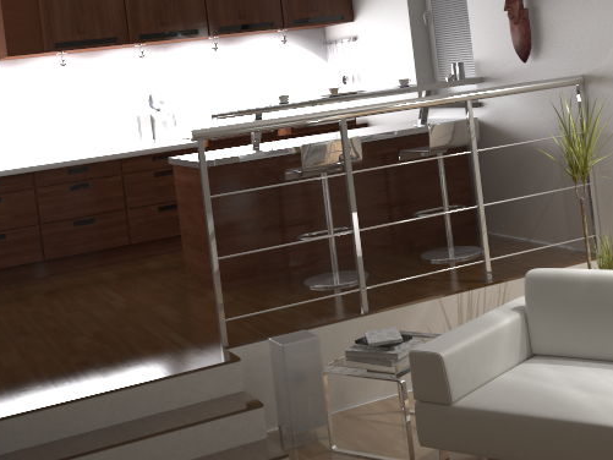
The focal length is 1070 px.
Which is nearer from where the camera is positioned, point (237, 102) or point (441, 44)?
point (441, 44)

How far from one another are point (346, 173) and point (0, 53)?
3.62m

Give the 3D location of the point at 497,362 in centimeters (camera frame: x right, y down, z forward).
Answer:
(79, 54, 450)

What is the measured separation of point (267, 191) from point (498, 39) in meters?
1.76

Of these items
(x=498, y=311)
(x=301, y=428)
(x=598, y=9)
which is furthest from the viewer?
(x=598, y=9)

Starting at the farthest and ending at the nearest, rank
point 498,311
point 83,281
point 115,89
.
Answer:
point 115,89, point 83,281, point 498,311

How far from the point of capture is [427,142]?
708 centimetres

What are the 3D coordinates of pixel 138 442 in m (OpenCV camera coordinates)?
(-0.68, 0.86, 4.68)

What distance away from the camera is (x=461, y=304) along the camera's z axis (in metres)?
5.81

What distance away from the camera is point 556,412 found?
399cm

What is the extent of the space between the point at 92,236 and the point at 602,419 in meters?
4.93

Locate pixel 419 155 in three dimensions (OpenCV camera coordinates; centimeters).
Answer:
(72, -47, 682)

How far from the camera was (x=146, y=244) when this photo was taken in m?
8.20

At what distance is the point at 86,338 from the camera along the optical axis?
5900mm

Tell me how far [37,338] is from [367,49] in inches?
146

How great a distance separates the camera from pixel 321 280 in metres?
6.42

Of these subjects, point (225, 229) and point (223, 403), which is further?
point (225, 229)

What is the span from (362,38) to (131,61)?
6.10ft

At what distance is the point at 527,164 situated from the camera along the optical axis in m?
6.69

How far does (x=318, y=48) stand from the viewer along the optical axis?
921 centimetres

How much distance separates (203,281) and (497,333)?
2.72 meters

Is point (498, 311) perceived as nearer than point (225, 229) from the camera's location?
Yes

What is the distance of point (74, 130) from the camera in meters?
8.35
